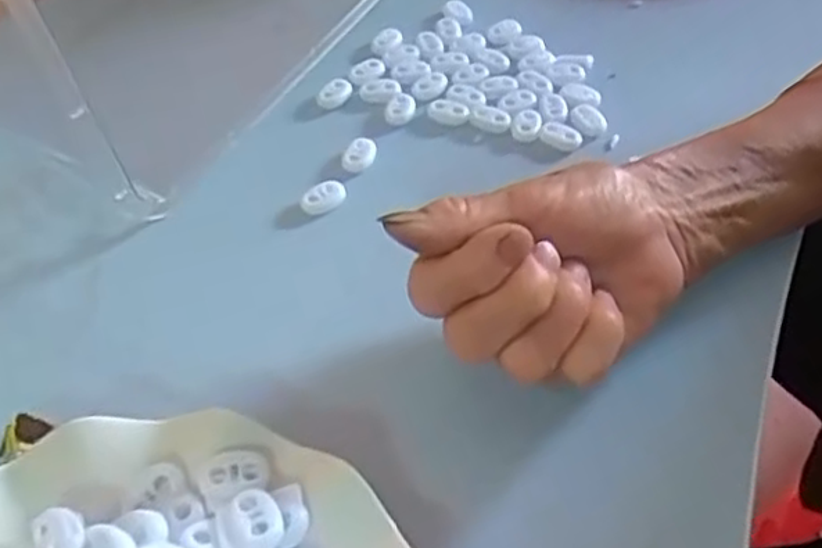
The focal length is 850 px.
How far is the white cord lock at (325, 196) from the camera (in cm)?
39.8
